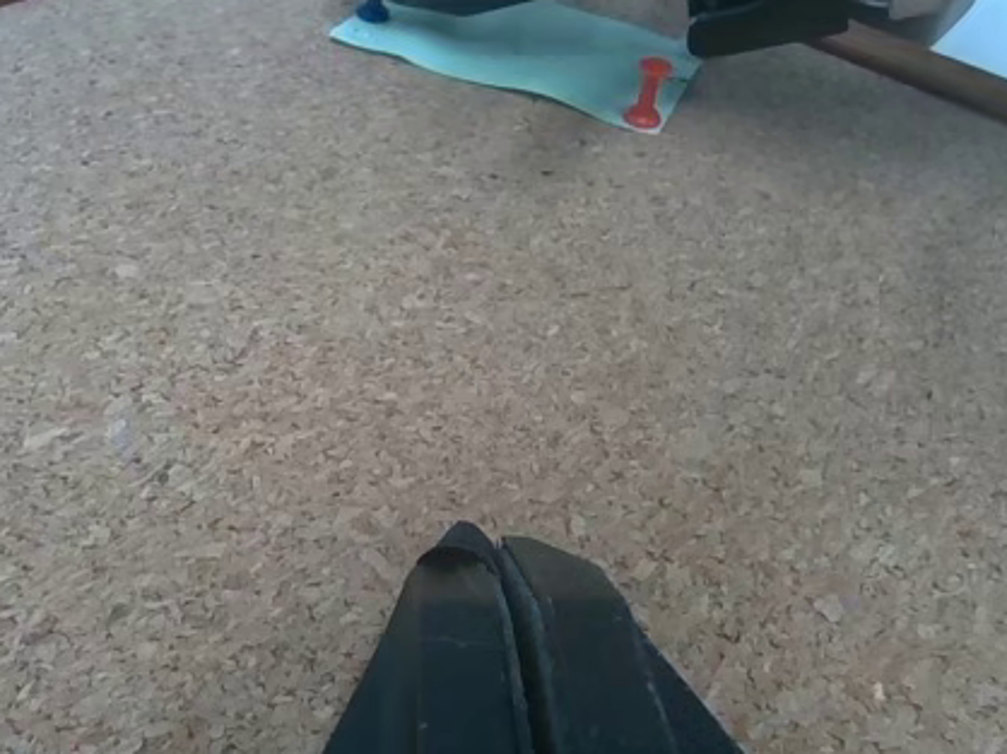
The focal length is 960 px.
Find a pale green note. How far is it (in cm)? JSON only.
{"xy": [526, 51], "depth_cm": 20.9}
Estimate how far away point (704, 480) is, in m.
0.126
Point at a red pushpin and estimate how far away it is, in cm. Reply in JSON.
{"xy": [646, 90], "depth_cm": 19.5}
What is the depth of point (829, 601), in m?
0.115
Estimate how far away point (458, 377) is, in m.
0.135
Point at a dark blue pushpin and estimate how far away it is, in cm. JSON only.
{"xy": [374, 10], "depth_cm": 21.2}
